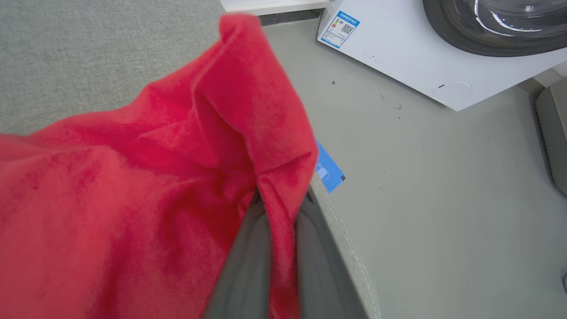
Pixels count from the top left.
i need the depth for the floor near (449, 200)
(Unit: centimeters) 64.1
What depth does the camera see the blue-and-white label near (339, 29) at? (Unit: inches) 26.8
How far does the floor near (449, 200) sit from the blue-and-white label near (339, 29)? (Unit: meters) 0.594
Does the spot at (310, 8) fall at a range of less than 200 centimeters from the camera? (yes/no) yes
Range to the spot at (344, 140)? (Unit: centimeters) 61.0
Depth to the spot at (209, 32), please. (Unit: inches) 7.7
